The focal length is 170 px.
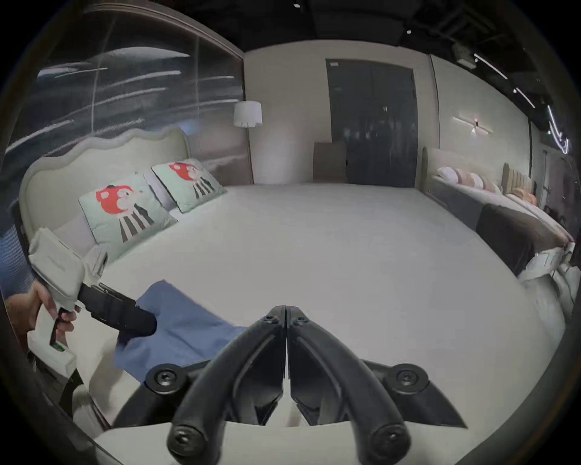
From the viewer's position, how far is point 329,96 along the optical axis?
2.037m

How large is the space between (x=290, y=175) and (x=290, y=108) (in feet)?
3.671

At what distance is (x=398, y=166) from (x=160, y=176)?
119.28 inches

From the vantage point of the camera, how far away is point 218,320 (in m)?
0.273

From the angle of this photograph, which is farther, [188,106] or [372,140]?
[372,140]

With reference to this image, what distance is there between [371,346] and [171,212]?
116.5cm

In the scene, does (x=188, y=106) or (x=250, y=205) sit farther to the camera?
(x=188, y=106)

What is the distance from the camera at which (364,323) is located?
9.88 inches

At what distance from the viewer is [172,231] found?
652 mm

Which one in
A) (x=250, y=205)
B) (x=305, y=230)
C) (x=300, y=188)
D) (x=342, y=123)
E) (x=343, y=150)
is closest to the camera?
(x=305, y=230)

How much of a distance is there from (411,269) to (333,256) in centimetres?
20.6

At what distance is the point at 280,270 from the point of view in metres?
0.399

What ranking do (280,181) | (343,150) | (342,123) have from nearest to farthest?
1. (343,150)
2. (342,123)
3. (280,181)

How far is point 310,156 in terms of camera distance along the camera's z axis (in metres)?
2.528

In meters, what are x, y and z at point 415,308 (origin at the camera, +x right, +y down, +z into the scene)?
(0.242, 0.144, 0.255)

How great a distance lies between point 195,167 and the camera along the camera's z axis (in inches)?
40.53

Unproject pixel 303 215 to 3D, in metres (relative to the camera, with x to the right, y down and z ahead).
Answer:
(0.054, -0.075, 0.695)

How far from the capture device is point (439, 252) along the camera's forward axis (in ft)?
1.288

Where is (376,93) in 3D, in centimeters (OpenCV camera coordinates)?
(132.2, -214.3, 183.3)

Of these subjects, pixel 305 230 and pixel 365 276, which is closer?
pixel 365 276

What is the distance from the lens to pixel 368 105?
1.967 meters

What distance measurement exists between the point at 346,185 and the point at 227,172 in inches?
64.80

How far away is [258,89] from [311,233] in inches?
114.47
